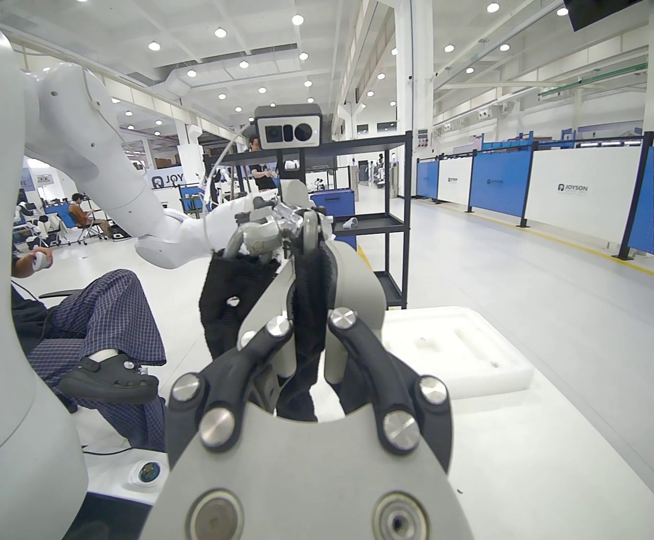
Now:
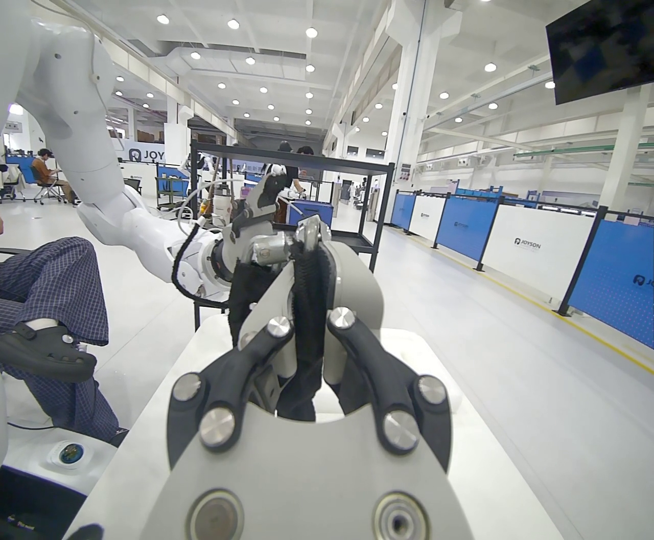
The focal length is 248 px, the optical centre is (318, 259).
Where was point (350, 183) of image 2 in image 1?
[367, 162]
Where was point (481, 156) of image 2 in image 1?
[502, 103]
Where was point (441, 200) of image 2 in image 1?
[468, 160]
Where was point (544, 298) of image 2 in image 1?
[601, 244]
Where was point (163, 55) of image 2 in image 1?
[162, 81]
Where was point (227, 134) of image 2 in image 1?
[236, 143]
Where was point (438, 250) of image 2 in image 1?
[473, 214]
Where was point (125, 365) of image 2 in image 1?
hidden
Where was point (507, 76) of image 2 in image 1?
[513, 13]
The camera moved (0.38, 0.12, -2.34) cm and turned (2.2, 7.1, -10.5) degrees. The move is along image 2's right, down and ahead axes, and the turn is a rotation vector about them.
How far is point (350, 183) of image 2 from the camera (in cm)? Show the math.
Same point in image 1: (367, 162)
Lens distortion: small
With the camera's turn undone = (367, 162) rotated by (-2.2, -7.1, 10.5) degrees = (351, 182)
Disparity in x = 351 - 350 = 1 px, too small to triangulate
Depth ≈ 505.8 cm
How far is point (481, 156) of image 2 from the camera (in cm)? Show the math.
Same point in image 1: (502, 103)
Lens distortion: too large to triangulate
Depth ≈ 538.3 cm
